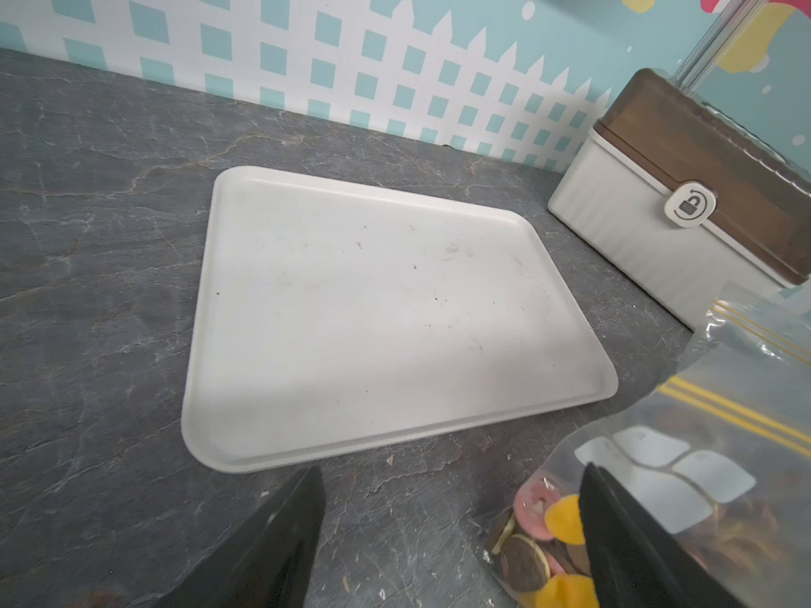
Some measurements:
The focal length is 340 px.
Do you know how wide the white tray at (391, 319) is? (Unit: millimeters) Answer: 389 millimeters
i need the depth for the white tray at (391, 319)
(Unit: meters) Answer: 0.305 meters
